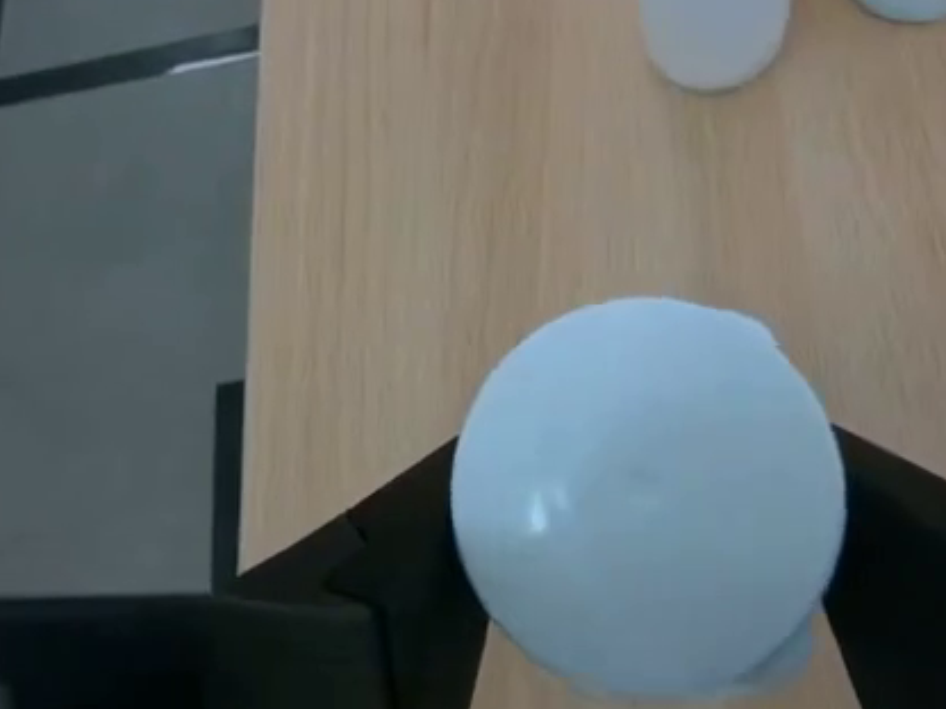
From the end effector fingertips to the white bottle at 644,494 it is 4 centimeters.
